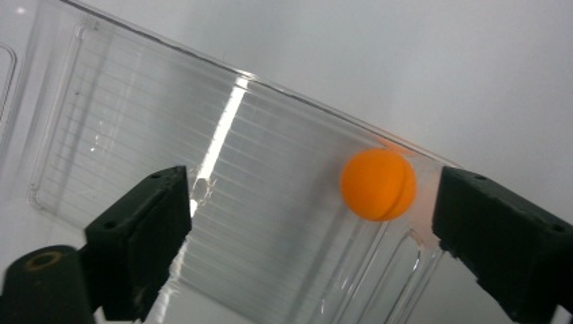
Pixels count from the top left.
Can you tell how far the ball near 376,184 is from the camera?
15.2 centimetres
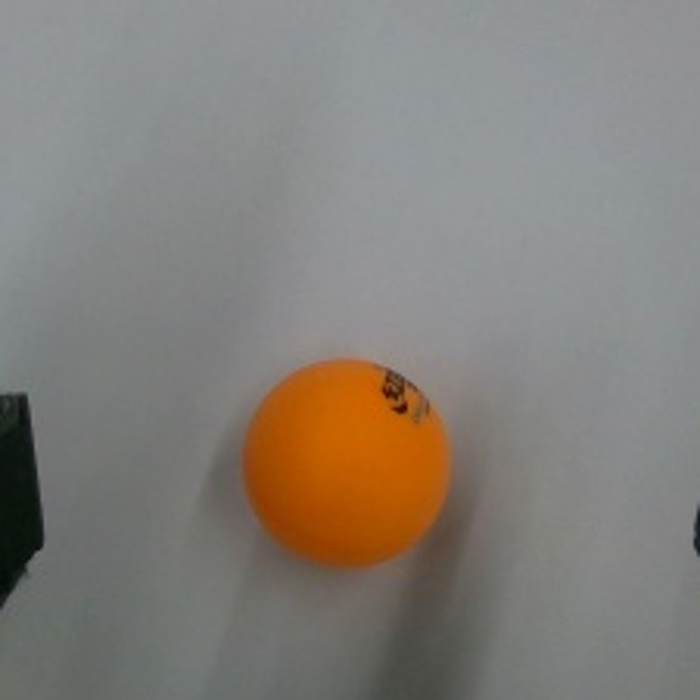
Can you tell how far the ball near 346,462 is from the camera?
12.2 centimetres
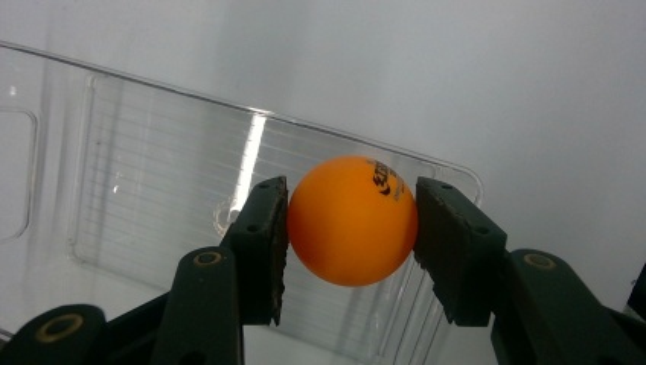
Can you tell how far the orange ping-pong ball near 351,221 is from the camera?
8.0 centimetres
